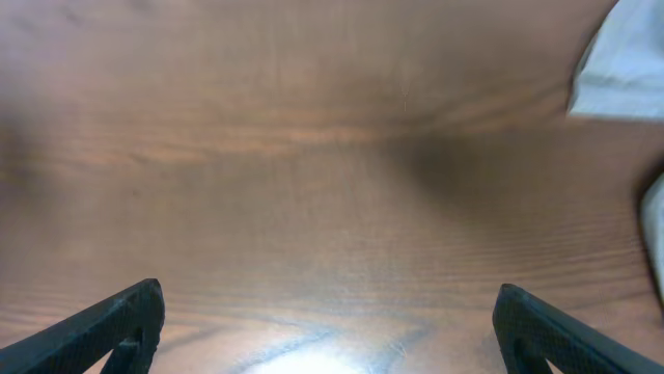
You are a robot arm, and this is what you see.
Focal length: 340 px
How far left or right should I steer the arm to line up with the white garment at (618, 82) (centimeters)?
Right 26 centimeters.
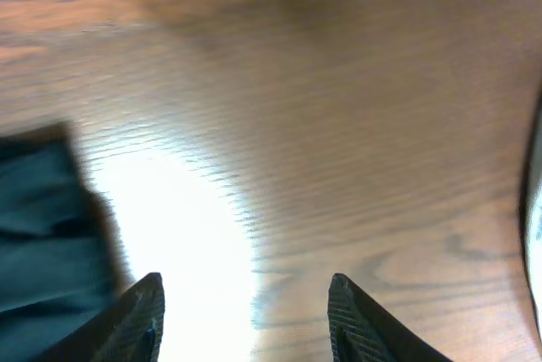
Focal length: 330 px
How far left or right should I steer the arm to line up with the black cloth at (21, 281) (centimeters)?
Left 15 centimeters.
